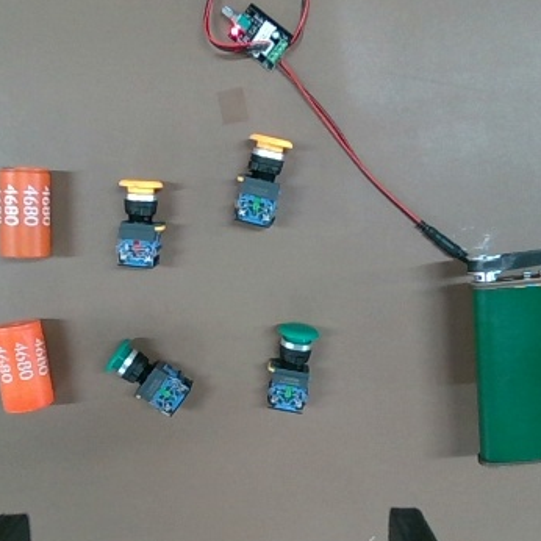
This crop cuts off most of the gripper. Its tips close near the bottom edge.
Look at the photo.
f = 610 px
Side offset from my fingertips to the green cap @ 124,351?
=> 109 millimeters to the left
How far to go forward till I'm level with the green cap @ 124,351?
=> 398 millimeters
